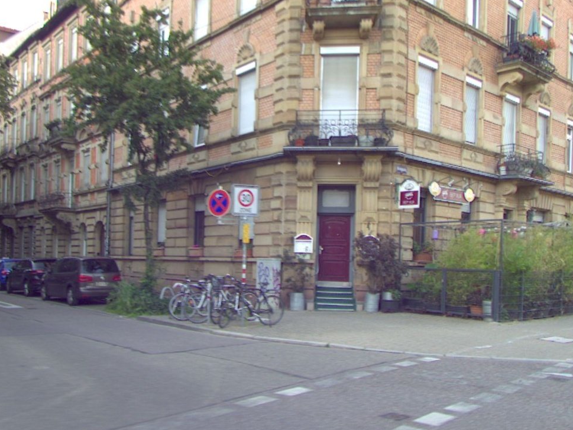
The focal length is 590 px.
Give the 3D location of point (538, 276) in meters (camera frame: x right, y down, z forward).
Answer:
(6.78, 1.65, 16.84)

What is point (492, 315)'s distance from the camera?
1526 cm

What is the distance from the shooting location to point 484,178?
21197mm

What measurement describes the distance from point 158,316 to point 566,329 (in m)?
9.67

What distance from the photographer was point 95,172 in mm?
28267

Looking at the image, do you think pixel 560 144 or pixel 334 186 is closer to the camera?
pixel 334 186

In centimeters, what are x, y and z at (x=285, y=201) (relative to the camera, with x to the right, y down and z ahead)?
(-8, -38, 1756)

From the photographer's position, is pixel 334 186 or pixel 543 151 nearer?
pixel 334 186

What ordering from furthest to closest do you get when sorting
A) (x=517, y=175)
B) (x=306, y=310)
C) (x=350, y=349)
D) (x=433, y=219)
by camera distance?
(x=517, y=175) > (x=433, y=219) > (x=306, y=310) > (x=350, y=349)

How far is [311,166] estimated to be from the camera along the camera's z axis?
667 inches

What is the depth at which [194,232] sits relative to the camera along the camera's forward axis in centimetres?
2172

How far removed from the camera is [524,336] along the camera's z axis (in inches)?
496

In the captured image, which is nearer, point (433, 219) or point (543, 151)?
point (433, 219)

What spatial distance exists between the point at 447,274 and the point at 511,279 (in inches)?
59.7

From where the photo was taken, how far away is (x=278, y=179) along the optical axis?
17.7m

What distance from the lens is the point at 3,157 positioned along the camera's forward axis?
41045mm

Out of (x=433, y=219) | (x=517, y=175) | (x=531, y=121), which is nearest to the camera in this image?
(x=433, y=219)

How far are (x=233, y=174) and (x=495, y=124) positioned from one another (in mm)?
9464

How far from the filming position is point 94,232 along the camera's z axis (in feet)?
92.3

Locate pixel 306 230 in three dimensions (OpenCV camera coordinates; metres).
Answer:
(0.54, 0.44, 17.33)

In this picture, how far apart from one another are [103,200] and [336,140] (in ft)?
48.0

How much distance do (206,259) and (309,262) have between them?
4.67 m

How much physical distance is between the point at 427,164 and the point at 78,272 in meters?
11.6
